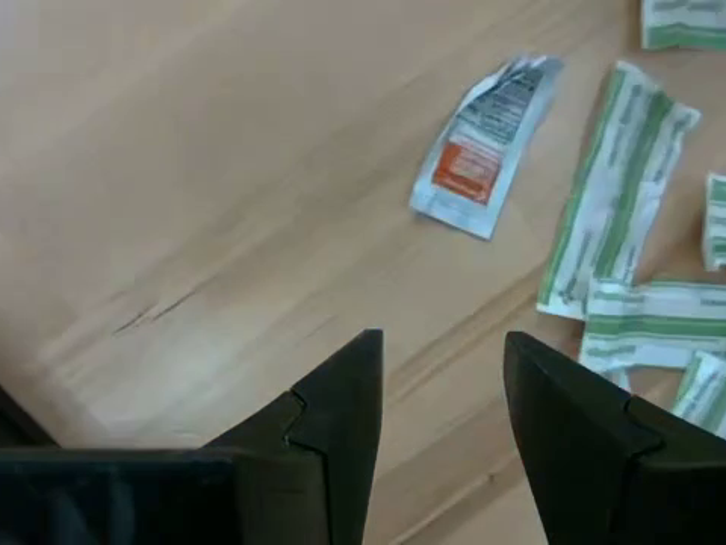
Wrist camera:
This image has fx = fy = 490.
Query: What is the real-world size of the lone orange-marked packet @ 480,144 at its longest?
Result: Estimated 0.059 metres.
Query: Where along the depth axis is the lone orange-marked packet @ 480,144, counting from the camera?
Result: Close to 0.163 metres.
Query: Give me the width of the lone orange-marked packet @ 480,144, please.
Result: Maybe 0.027 metres.
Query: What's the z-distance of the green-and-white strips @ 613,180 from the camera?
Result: Approximately 0.170 metres.
